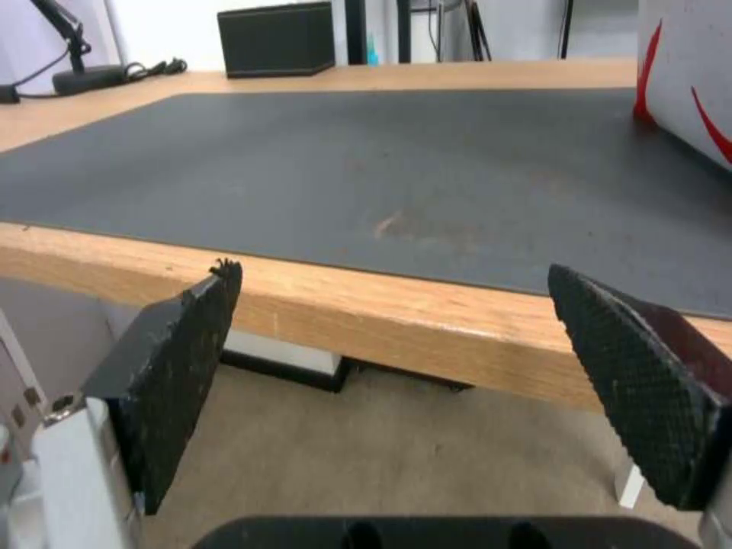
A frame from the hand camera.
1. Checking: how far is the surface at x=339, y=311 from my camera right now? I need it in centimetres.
19.1 cm
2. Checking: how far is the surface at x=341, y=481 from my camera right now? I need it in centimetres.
100.2 cm
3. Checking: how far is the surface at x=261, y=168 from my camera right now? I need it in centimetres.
34.2 cm
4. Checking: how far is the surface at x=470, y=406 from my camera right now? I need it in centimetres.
115.2 cm
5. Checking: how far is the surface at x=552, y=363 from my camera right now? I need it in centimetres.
16.2 cm
